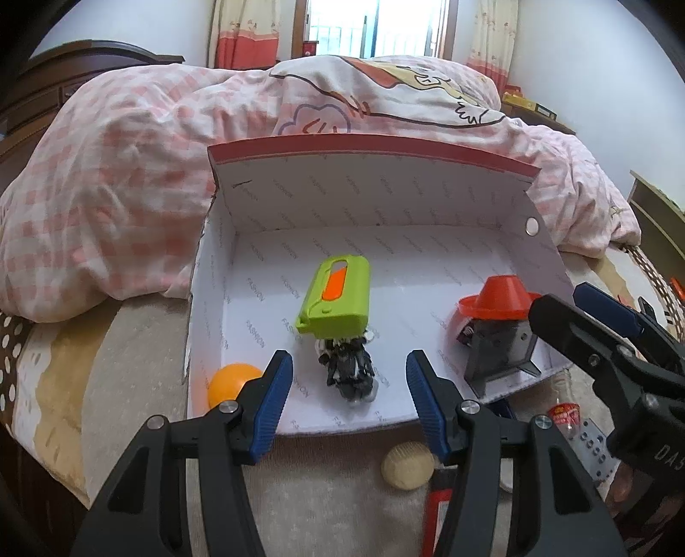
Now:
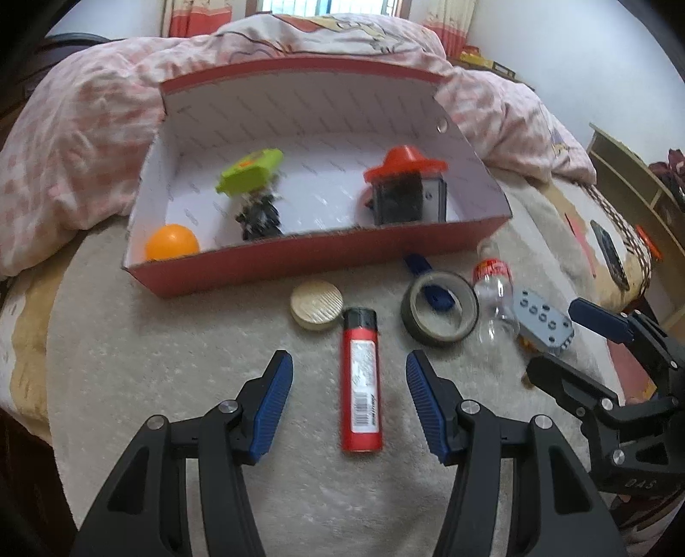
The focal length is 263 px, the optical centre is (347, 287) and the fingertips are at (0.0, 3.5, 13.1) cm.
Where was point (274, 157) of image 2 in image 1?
[363, 285]
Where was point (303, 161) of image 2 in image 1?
[387, 268]
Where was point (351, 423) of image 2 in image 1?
out of view
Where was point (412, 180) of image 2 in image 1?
[512, 322]
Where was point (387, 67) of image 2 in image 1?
[487, 157]
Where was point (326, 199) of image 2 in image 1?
[415, 326]
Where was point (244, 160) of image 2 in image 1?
[326, 279]
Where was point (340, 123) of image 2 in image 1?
[426, 216]
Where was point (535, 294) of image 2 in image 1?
[592, 424]
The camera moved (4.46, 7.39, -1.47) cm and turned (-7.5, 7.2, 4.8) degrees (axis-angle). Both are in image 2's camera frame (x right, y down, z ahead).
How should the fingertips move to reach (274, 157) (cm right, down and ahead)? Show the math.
In image 1: (363, 285)
Lens distortion: too large to triangulate
Depth by eye ≈ 17.8 cm
Right of the camera ≈ -5.6 cm
Down from the camera ≈ -9.9 cm
From the fingertips = (right, down, depth) - fingertips = (-5.6, -9.9, 17.8) - (0.0, 3.5, 13.1) = (-5.6, -13.4, 4.7) cm
If I closed now, would that point be between the fingertips? no
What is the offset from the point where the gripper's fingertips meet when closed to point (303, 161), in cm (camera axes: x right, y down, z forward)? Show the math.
In image 1: (387, 268)
Lens distortion: too large to triangulate
Depth by eye ≈ 22.4 cm
Right of the camera ≈ -4.2 cm
Down from the camera ≈ -11.8 cm
From the fingertips = (right, down, depth) - fingertips = (-4.2, -11.8, 22.4) - (0.0, 3.5, 13.1) = (-4.2, -15.3, 9.3) cm
If I closed now, would that point be between the fingertips? no
